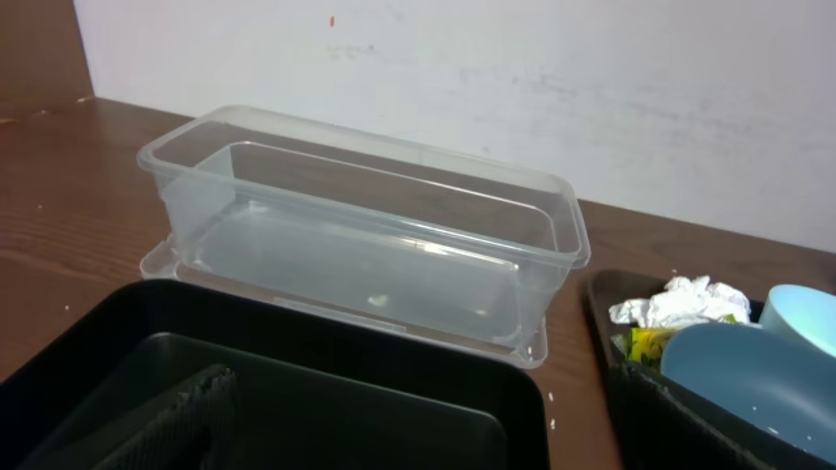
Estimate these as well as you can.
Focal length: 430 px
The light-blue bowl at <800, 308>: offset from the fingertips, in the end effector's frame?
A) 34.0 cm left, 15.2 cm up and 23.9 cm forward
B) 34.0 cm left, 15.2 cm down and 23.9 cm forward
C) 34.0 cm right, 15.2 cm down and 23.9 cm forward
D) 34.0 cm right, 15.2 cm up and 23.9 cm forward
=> C) 34.0 cm right, 15.2 cm down and 23.9 cm forward
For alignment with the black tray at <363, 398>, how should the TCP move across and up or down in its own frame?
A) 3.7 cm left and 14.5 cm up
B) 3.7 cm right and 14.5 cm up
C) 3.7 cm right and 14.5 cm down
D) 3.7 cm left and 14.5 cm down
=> D) 3.7 cm left and 14.5 cm down
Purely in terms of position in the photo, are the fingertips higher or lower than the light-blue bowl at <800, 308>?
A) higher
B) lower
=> B) lower
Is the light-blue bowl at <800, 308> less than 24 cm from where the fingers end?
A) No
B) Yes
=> A) No
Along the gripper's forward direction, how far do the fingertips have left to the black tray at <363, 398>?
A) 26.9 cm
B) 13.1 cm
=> B) 13.1 cm
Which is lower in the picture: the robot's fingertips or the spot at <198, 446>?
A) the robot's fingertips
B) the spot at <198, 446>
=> B) the spot at <198, 446>
